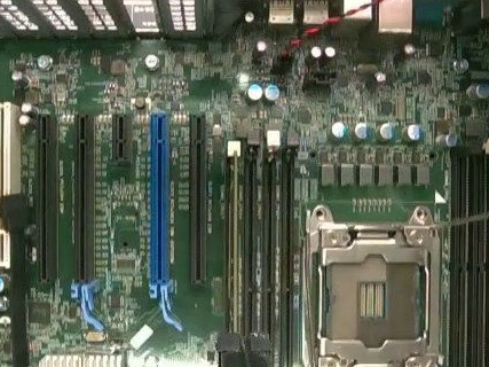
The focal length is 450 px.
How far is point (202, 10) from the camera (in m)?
0.21
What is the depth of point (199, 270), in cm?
24.3
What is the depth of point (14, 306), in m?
0.24
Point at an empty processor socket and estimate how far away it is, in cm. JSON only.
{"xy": [370, 298], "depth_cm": 24.6}
